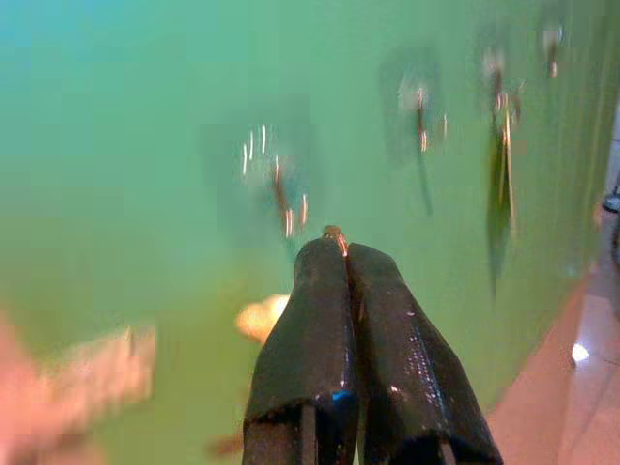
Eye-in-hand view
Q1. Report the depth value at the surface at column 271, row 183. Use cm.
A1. From where the picture was taken, the surface at column 271, row 183 is about 14.2 cm away.

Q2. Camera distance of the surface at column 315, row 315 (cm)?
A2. The camera is separated from the surface at column 315, row 315 by 6.6 cm.

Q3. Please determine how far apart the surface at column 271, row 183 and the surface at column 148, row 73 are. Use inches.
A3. The direct distance between the surface at column 271, row 183 and the surface at column 148, row 73 works out to 2.1 in.

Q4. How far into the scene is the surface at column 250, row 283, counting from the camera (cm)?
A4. Relative to the camera, the surface at column 250, row 283 sits at a depth of 14.4 cm.

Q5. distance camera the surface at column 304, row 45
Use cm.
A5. The surface at column 304, row 45 appears at a camera distance of 13.9 cm.

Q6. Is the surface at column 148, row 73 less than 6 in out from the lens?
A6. Yep.

